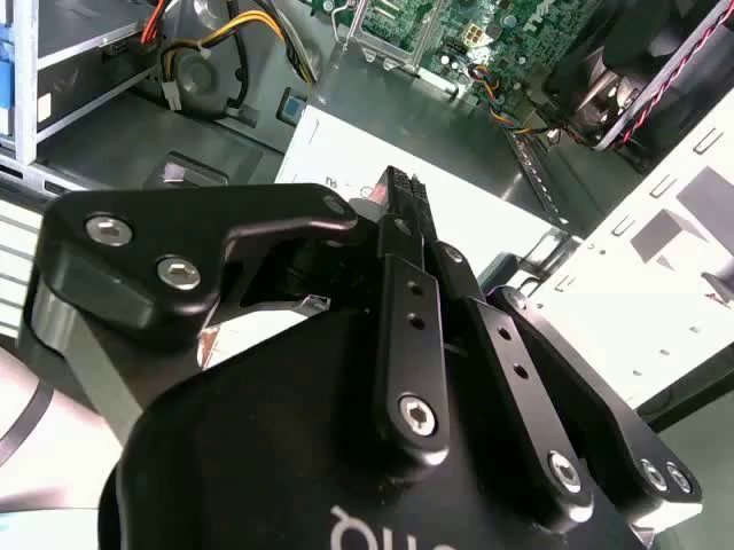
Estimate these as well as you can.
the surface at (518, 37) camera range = 11.7 in.
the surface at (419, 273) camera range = 4.2 in.
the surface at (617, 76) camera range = 9.0 in.
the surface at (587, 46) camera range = 9.7 in.
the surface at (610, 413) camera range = 3.9 in.
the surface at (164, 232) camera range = 3.2 in.
